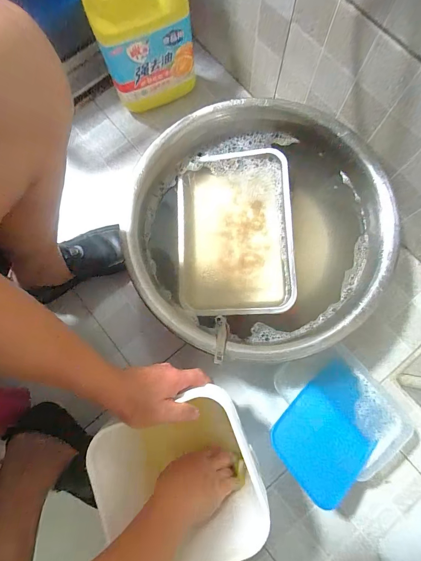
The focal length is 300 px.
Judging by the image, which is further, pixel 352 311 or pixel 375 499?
pixel 375 499

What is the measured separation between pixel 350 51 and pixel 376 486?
74.9cm

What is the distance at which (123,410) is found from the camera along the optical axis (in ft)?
1.230

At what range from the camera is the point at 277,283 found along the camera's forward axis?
0.566 meters

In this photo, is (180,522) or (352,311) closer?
(180,522)

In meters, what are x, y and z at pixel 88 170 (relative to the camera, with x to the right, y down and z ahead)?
(-0.301, -0.273, 0.752)

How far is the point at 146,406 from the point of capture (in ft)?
1.244

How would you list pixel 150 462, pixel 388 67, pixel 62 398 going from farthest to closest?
1. pixel 62 398
2. pixel 150 462
3. pixel 388 67

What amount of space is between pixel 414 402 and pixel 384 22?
2.068ft

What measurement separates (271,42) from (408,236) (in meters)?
0.470

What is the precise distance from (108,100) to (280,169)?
0.472 metres

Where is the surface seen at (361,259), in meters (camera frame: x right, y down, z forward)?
(0.268, -0.037, 0.541)

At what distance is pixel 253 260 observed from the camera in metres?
0.573

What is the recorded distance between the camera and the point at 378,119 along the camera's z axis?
19.43 inches

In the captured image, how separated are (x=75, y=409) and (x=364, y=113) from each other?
0.765m

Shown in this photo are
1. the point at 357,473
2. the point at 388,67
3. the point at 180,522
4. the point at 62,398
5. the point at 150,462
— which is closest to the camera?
the point at 180,522

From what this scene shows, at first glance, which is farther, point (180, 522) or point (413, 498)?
point (413, 498)

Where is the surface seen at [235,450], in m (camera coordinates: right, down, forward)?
(0.047, 0.317, 0.568)

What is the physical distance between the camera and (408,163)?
507 millimetres

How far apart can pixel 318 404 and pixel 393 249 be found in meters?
0.296

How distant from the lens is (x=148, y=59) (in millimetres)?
600

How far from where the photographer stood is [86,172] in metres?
0.758

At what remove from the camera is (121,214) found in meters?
0.848
